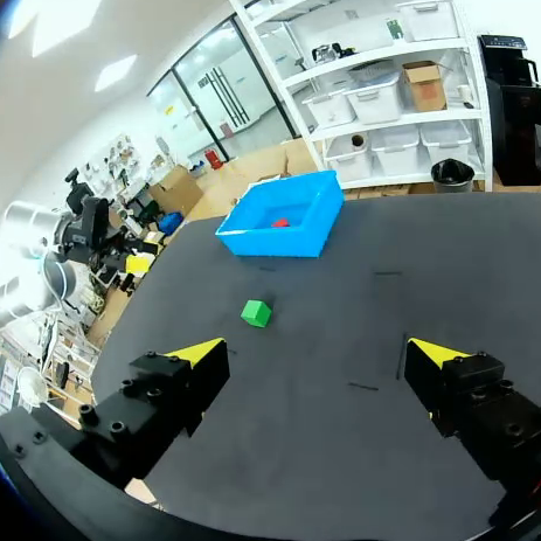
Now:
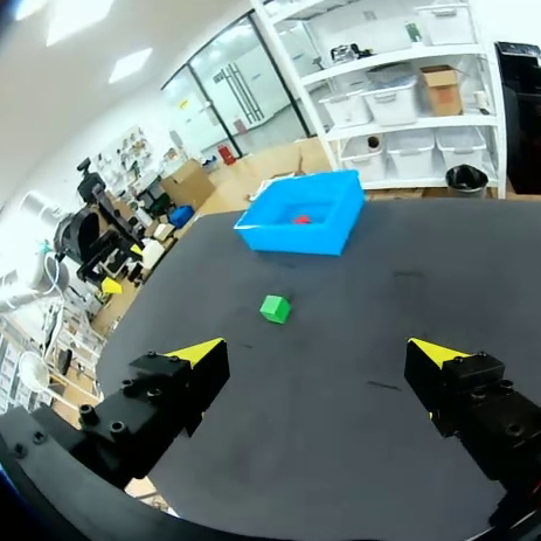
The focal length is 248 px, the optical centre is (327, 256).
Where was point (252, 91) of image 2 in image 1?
[237, 94]
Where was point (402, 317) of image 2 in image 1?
[384, 317]
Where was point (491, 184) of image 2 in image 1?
[477, 177]
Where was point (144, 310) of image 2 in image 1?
[134, 319]
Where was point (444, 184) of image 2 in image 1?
[430, 179]
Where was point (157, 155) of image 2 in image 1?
[144, 163]
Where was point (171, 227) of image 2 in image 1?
[161, 234]
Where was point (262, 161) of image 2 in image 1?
[248, 164]
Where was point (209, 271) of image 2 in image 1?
[195, 278]
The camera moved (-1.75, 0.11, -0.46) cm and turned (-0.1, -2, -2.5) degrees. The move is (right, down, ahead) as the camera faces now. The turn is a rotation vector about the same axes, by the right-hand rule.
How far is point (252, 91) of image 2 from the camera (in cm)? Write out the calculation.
In image 1: (237, 94)
Lens distortion: too large to triangulate
Estimated depth: about 300.9 cm
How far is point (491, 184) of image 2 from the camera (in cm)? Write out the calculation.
In image 1: (477, 177)
Lens distortion: too large to triangulate
Estimated depth: about 122.1 cm
